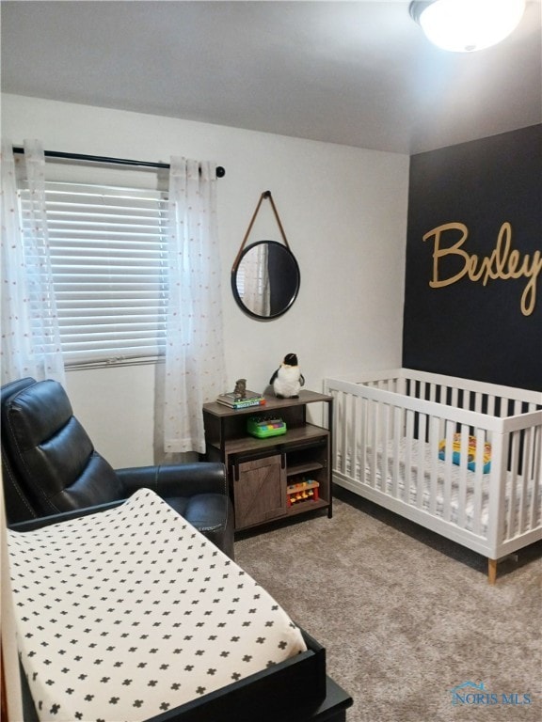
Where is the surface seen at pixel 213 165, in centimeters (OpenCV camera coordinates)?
(-33, -112, 287)

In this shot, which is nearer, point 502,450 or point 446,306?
point 502,450

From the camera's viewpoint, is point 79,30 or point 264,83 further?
point 264,83

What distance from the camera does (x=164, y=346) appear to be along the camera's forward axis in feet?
9.67

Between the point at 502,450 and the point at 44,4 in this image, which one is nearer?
the point at 44,4

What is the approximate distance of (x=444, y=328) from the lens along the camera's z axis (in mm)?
3607

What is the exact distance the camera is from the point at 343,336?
3.66 metres

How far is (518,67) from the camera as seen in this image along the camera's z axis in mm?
2146

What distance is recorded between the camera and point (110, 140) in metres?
2.69

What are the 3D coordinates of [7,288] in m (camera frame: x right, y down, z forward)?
(-1.23, -0.34, 2.34)

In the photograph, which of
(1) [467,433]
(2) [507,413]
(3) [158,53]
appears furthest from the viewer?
(2) [507,413]

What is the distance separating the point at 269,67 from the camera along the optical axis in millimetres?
2139

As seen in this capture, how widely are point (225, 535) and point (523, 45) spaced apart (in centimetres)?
227

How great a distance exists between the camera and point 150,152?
2.80 metres

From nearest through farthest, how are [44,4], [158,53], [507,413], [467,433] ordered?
[44,4] → [158,53] → [467,433] → [507,413]

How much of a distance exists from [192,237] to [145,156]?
1.67 ft

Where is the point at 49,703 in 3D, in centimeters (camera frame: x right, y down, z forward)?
(-33, 51, 75)

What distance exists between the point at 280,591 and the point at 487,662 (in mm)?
905

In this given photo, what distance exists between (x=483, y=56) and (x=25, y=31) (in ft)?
5.81

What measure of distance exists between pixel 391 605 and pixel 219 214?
7.57 feet

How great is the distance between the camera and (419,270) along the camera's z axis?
3.77m

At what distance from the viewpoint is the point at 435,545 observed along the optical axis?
9.12 ft

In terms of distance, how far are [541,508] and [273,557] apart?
143 cm
